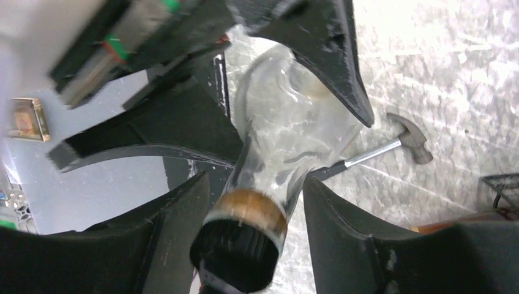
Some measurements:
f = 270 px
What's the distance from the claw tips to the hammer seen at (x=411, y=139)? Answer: 20.5 cm.
